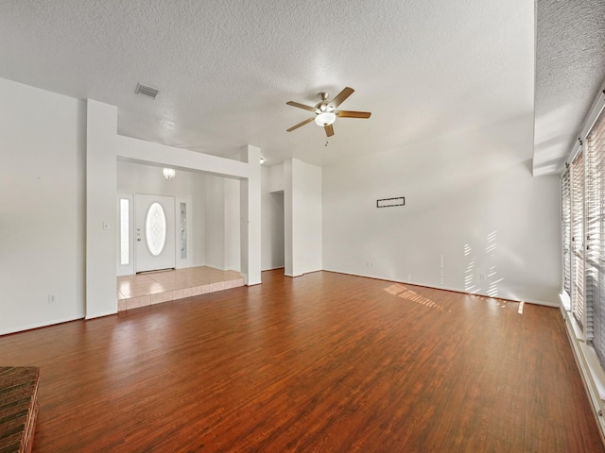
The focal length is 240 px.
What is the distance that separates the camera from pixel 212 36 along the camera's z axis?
7.36 ft

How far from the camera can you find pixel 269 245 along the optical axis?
7.34m

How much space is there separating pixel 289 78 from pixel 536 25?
2252mm

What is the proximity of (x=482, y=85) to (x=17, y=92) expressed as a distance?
5.81m

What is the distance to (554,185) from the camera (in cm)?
376

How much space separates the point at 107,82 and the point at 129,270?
4308 millimetres

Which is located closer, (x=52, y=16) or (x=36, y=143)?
(x=52, y=16)

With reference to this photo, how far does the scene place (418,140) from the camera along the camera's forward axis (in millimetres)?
4953

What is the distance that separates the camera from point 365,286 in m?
5.14

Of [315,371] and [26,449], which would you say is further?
[315,371]

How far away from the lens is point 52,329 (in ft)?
9.91

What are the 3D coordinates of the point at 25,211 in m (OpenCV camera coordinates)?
(-3.49, -0.18, 3.03)

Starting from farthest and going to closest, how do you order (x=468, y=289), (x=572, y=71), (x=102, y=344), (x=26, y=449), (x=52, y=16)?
(x=468, y=289) → (x=102, y=344) → (x=52, y=16) → (x=572, y=71) → (x=26, y=449)

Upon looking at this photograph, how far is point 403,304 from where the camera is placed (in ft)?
13.0

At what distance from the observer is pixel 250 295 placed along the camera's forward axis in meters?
4.51

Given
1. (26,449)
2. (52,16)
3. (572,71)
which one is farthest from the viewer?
(52,16)

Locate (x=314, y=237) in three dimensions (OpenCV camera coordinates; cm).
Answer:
(34, 31, 697)

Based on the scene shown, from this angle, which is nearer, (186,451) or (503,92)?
(186,451)

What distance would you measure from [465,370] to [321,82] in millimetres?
3366

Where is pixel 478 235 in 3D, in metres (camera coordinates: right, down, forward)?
(3.22, 0.16, 4.39)

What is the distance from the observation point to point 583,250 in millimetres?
2305

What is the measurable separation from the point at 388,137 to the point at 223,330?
4449 millimetres

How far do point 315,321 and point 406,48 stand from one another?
3.29m
